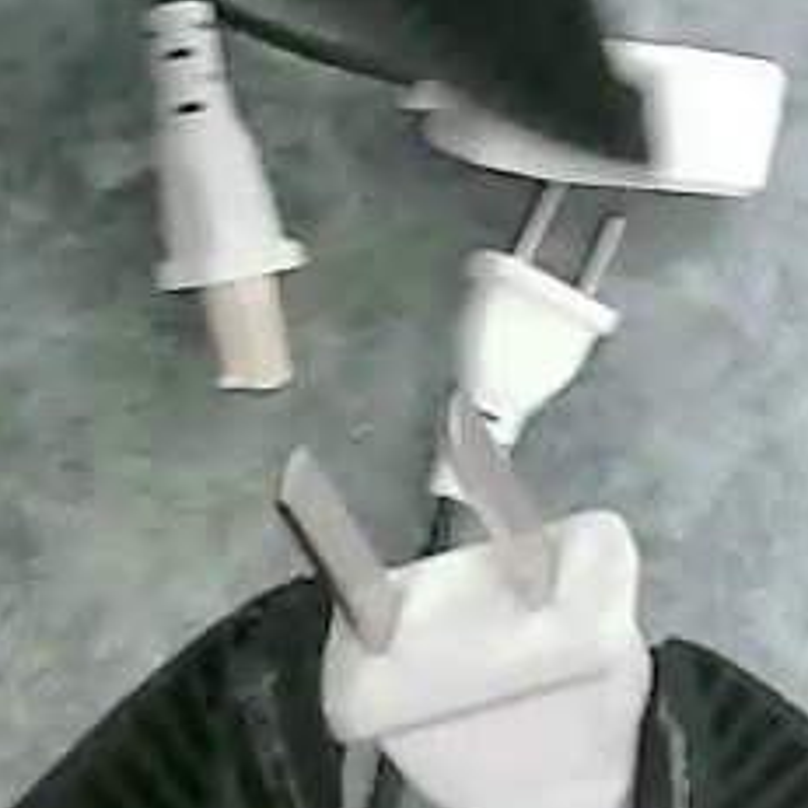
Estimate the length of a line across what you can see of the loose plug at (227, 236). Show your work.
Physical span ≈ 5.5 cm
Edge pixels: (218, 17), (234, 384)
Span in the image = √((234 − 218)² + (384 − 17)²) = 367 px
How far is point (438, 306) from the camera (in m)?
0.248
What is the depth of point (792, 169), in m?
0.283
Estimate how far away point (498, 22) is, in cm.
12.0
